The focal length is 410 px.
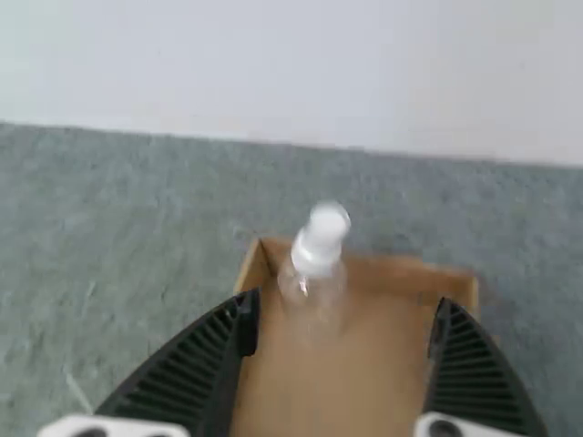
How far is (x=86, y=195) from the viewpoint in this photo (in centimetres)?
45.1

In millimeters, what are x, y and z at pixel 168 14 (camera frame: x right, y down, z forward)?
(-132, -207, 415)

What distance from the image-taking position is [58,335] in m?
0.36

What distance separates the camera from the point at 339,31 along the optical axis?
40.9 centimetres

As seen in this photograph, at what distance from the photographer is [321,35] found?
0.41 m

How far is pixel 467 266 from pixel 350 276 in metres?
0.12

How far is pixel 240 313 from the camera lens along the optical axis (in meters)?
0.11

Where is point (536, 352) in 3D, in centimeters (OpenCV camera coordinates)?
(20.3, 11.4, 35.3)

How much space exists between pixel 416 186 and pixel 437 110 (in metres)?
0.09

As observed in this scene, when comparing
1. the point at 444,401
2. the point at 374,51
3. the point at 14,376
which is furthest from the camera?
the point at 374,51

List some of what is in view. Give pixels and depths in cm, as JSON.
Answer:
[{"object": "box", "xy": [393, 363], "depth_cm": 34.8}]

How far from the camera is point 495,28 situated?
1.273ft

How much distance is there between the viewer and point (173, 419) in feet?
0.26

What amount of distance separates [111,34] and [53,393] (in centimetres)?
35.6

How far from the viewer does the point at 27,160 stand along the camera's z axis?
0.49m

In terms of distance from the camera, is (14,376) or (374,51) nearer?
(14,376)

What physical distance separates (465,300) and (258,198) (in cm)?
23.0

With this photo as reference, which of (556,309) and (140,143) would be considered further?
(140,143)
